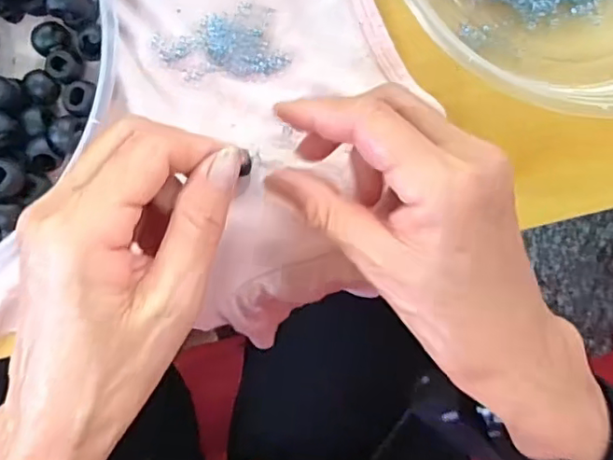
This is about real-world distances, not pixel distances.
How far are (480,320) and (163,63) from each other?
0.188 metres

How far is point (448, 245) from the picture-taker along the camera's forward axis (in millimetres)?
204

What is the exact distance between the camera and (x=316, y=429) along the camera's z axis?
42.1 centimetres

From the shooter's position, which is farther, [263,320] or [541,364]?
[263,320]

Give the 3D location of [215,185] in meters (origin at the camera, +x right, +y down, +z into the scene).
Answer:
(-0.035, -0.018, 0.215)

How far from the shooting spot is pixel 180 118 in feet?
0.906

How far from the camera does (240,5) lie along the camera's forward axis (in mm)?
273

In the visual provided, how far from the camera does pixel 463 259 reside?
204mm

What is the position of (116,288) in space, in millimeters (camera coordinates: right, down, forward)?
(-65, 19, 198)

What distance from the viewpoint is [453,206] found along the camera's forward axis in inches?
7.86

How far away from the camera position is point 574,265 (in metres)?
0.827

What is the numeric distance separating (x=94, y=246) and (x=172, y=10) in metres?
0.142

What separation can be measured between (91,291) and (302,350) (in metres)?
0.262

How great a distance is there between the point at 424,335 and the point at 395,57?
0.448 feet

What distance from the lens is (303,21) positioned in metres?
0.275

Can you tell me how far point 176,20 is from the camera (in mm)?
273

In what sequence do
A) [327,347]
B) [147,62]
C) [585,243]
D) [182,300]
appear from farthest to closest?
1. [585,243]
2. [327,347]
3. [147,62]
4. [182,300]

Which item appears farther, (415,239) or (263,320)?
(263,320)

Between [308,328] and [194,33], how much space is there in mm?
245

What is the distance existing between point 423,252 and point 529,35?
0.144m

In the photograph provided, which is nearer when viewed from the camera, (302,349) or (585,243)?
(302,349)

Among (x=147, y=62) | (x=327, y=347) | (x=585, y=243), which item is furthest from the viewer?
(x=585, y=243)

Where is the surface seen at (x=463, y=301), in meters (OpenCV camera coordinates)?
(0.056, 0.025, 0.209)
